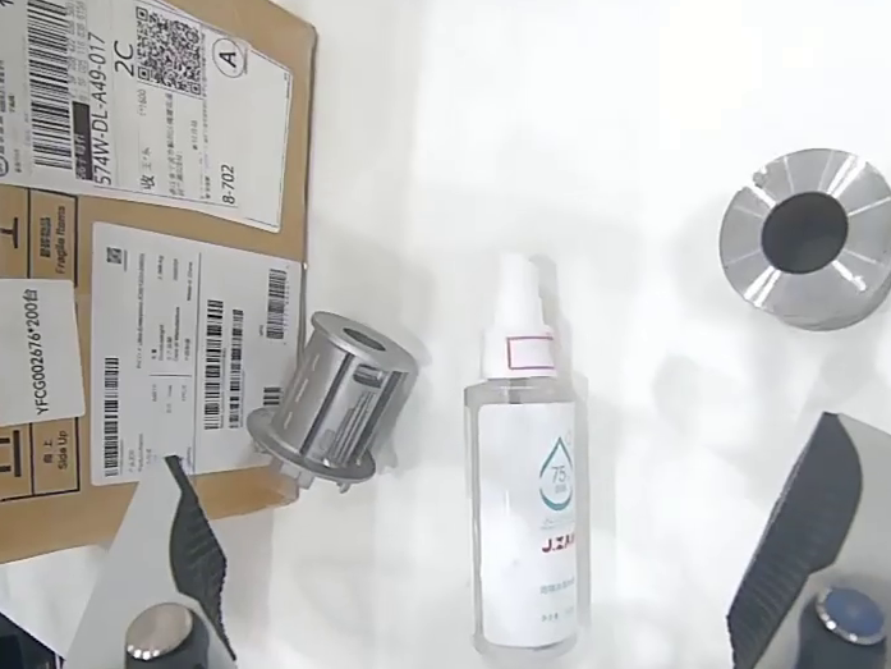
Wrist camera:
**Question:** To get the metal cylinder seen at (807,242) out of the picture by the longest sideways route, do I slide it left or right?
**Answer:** Left

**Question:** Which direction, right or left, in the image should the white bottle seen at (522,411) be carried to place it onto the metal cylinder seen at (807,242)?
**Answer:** Right

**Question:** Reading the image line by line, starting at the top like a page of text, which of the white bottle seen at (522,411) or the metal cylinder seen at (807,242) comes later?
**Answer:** The white bottle

